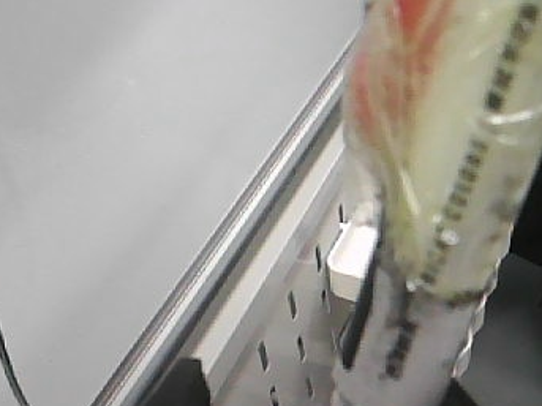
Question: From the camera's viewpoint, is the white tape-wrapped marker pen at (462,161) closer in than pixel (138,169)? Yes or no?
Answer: yes

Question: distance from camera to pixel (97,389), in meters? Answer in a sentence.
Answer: From the lens, pixel (97,389) is about 0.298 m away.

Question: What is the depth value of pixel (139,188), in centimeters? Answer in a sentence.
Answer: The range from the camera to pixel (139,188) is 30.3 cm.

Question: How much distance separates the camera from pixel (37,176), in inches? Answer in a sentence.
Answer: Pixel (37,176) is at a depth of 9.9 in.

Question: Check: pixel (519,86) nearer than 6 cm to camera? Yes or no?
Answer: no

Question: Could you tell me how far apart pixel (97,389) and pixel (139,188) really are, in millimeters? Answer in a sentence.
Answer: The distance from pixel (97,389) to pixel (139,188) is 77 mm.

